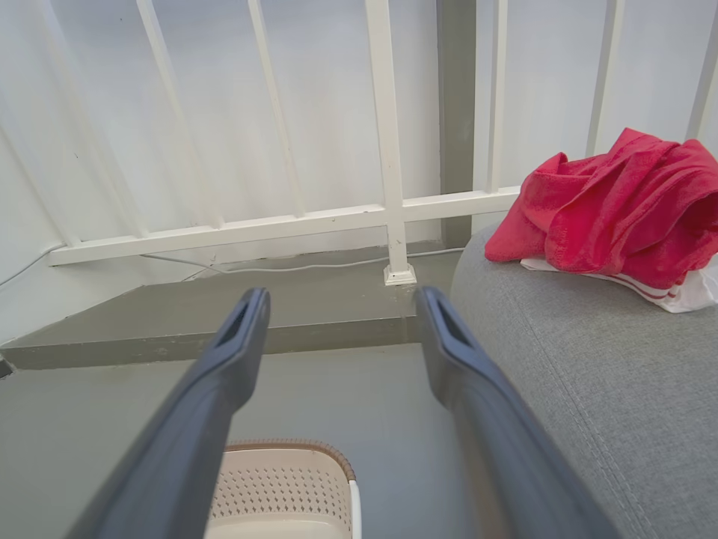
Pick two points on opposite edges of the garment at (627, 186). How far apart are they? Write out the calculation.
Physical size ~ 12.2 cm
Endpoints: (601, 278), (643, 133)
Apparent size = sqrt((643 - 601)**2 + (278 - 133)**2) = 151 px
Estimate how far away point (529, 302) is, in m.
0.352
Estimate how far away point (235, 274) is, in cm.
103.9
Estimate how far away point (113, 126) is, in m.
0.967
